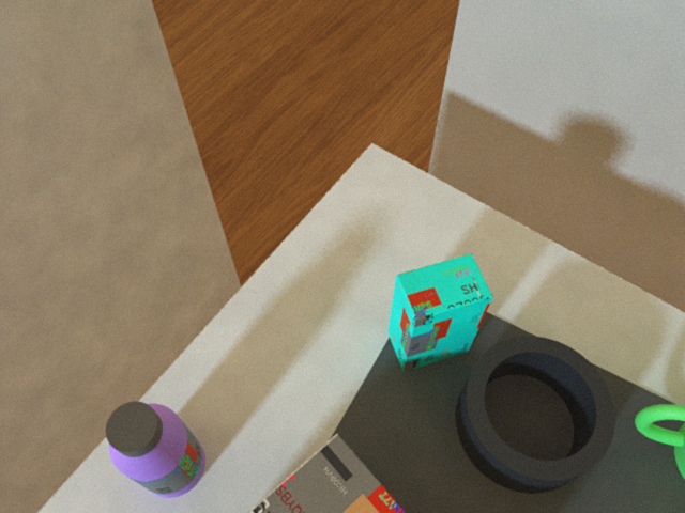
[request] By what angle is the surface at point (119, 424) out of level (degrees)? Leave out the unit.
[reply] 0
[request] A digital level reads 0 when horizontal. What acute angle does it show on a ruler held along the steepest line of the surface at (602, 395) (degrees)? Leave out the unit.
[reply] 0
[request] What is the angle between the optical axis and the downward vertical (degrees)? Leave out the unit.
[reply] 30
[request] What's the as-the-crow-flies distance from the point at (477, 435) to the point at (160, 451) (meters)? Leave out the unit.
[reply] 0.205
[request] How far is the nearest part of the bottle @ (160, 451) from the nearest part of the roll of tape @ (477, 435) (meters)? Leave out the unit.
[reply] 0.187
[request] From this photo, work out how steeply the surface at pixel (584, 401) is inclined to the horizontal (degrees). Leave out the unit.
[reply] 90
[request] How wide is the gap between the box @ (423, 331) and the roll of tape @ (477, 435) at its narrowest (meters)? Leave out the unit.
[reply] 0.017
